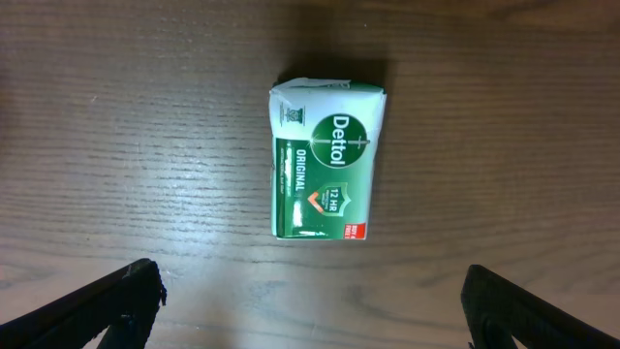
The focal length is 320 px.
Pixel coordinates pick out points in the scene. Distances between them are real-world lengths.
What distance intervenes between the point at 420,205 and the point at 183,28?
0.173 meters

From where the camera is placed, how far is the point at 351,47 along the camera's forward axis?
0.164 metres

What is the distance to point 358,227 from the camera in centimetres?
17.8

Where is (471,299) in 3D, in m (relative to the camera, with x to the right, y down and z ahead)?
(0.047, 0.036, 0.090)

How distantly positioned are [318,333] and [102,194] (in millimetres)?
187

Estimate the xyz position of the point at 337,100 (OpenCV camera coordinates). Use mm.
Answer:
(14, -34, 147)

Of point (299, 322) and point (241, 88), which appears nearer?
point (241, 88)

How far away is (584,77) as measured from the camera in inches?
6.88

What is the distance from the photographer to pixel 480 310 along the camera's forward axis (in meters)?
0.085

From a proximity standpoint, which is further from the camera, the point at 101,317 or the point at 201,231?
the point at 201,231

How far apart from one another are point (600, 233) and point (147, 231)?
0.312 meters

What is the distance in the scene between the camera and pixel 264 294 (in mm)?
232

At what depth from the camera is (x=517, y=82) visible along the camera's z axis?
6.89 inches

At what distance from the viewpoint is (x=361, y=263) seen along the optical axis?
22.4 centimetres

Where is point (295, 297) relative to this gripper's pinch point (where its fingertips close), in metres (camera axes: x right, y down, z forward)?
(-0.008, 0.058, 0.140)

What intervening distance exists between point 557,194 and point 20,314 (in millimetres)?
390

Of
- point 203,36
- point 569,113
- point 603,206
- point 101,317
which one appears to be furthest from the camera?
point 603,206

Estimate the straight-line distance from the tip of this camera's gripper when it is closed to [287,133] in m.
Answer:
0.081

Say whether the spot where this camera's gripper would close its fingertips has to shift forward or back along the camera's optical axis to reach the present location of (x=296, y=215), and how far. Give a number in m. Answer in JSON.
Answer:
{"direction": "forward", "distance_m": 0.078}

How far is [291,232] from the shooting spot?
7.00 inches

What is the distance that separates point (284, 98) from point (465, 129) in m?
0.111

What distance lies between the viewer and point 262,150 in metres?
0.186

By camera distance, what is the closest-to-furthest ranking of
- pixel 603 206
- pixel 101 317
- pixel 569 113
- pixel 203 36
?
pixel 101 317 → pixel 203 36 → pixel 569 113 → pixel 603 206

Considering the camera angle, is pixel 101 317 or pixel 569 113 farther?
pixel 569 113

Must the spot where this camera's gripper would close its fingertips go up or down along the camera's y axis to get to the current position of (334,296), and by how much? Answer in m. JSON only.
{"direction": "down", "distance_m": 0.057}

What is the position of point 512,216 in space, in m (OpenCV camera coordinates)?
(0.140, 0.030, 0.212)

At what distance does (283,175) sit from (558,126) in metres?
0.167
